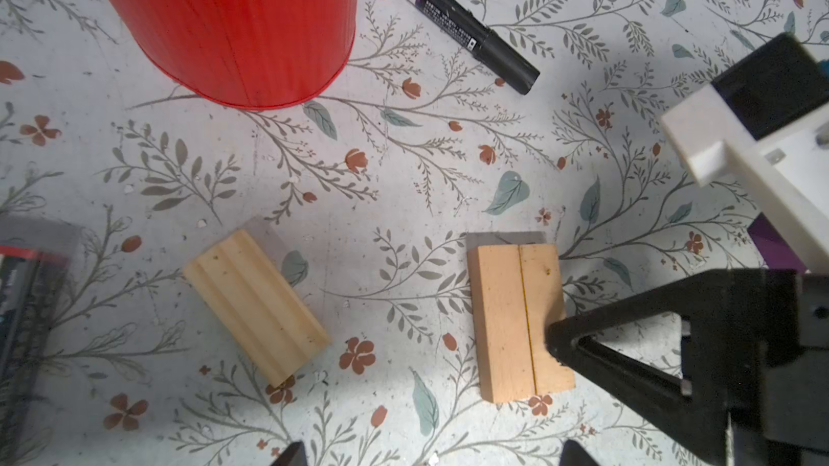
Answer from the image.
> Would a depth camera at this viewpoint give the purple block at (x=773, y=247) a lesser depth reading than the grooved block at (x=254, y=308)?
no
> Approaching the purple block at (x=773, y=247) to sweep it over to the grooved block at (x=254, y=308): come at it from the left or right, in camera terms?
right
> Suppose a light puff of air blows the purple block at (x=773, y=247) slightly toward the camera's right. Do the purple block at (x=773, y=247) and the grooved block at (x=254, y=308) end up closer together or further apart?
further apart
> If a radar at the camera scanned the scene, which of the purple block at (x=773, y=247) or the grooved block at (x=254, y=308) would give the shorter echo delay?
the grooved block
